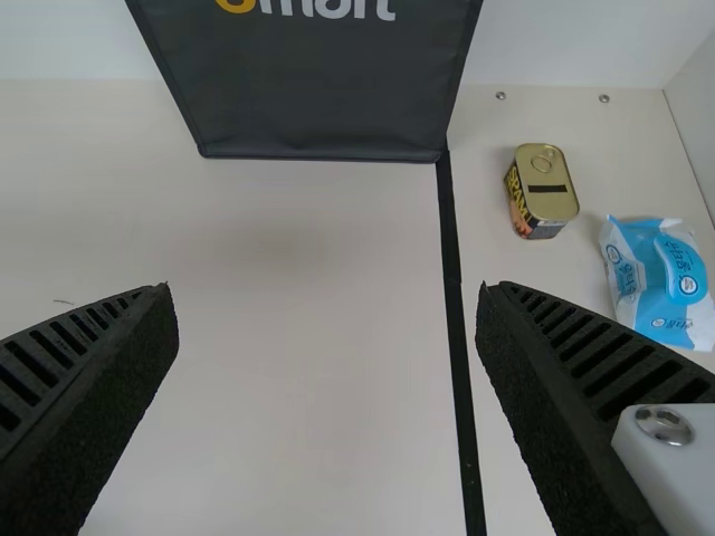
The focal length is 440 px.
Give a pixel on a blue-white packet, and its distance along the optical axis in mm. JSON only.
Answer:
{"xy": [658, 280], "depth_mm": 411}

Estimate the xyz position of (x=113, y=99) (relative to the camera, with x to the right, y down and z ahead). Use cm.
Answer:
(-32.7, -22.4, 58.1)

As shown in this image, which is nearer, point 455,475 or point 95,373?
point 95,373

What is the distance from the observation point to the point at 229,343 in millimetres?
443

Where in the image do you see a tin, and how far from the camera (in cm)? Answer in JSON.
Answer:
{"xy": [541, 190], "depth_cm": 46.9}

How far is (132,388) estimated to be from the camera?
0.293 feet

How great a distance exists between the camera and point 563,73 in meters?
0.586

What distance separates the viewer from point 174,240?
491 mm

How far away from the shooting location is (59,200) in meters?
0.512

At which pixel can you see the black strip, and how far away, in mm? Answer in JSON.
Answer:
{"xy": [457, 335], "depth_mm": 449}

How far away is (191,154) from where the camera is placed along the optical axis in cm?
54.3

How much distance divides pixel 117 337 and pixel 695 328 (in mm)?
502

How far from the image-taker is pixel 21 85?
589 mm

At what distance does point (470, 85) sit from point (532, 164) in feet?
0.603

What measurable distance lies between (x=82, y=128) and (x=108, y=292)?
0.242 m

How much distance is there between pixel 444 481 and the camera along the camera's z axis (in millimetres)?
392

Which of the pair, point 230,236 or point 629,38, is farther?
point 629,38

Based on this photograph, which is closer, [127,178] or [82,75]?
[127,178]

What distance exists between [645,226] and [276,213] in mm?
402

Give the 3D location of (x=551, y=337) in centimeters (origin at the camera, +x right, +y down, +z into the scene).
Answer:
(3.9, 1.4, 8.9)
